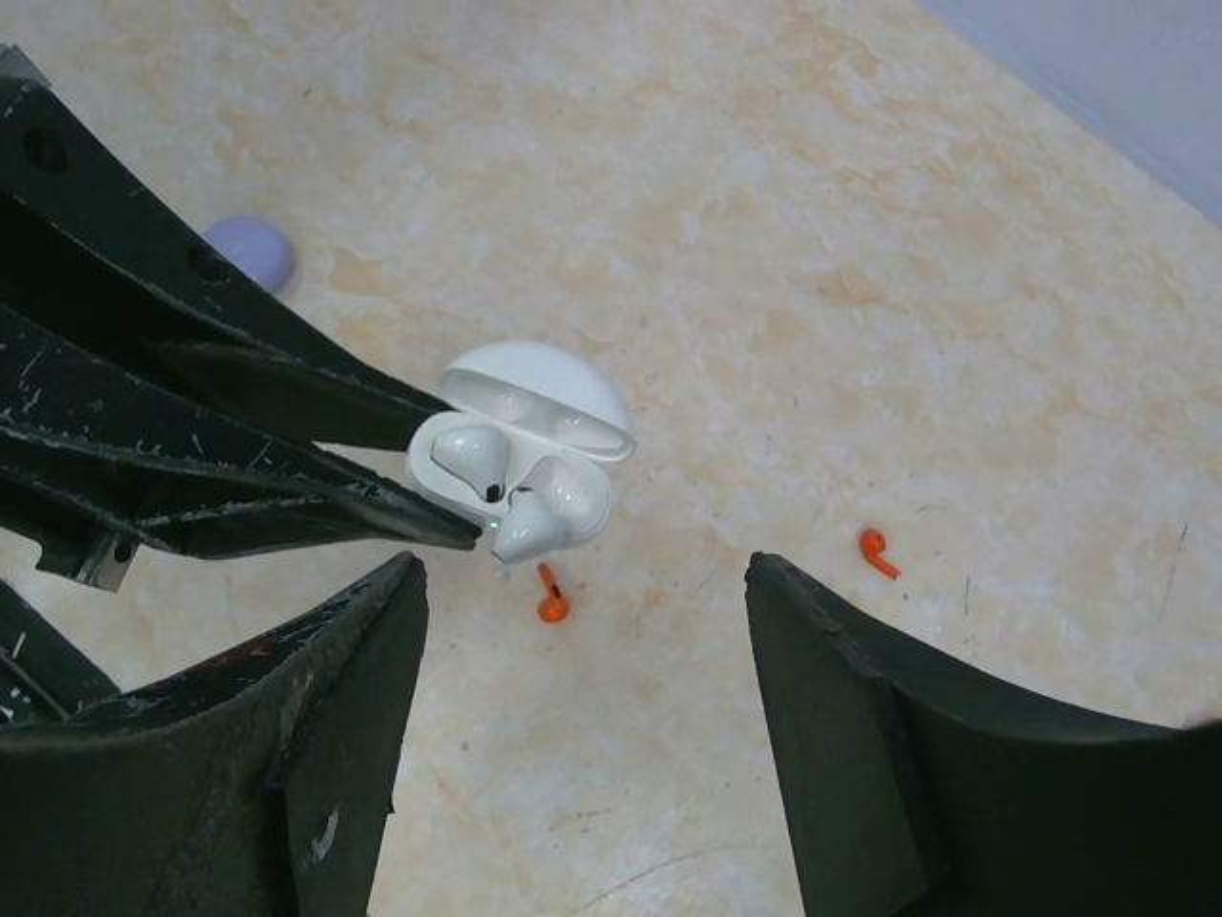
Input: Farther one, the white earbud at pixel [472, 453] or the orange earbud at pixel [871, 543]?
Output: The orange earbud
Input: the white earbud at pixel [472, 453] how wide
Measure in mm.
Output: 16 mm
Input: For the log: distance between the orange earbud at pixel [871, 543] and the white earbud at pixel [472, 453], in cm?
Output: 32.7 cm
